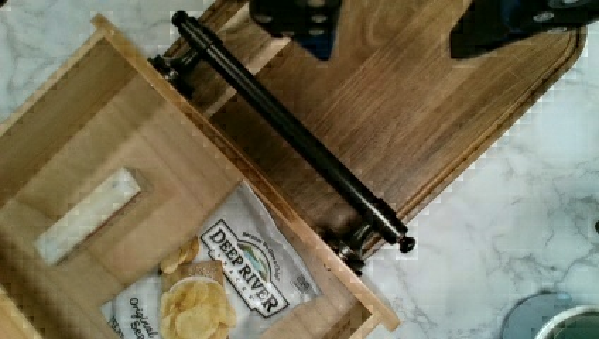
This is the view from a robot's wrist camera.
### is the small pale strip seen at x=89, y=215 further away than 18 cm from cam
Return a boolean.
True

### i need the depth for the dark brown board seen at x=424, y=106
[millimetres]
453 mm.

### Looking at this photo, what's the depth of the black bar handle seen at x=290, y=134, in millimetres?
391 mm.

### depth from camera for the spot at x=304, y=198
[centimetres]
45.6 cm.

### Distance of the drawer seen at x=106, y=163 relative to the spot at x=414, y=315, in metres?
0.358 m.

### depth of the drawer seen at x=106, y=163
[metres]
0.463 m.

